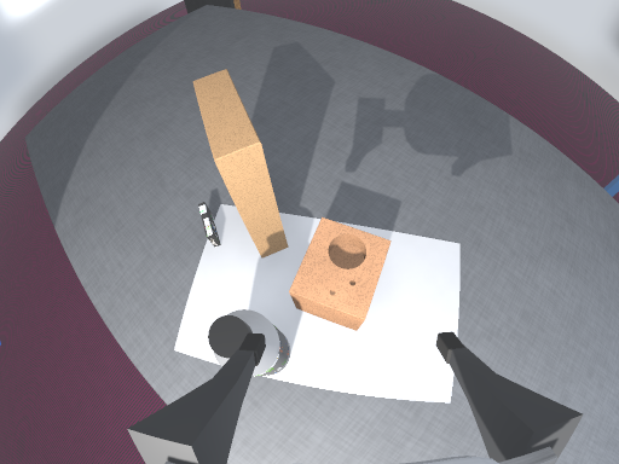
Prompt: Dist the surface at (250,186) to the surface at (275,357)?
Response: 0.139 meters.

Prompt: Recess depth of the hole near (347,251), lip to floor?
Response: 0.021 meters.

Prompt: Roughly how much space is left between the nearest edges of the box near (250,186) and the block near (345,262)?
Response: 0.038 meters.

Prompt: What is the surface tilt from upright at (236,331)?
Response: 90°.

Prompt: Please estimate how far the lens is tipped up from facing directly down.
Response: 27°.

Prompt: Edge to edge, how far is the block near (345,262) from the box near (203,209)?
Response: 0.122 meters.

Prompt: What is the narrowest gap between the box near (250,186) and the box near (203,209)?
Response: 0.042 meters.

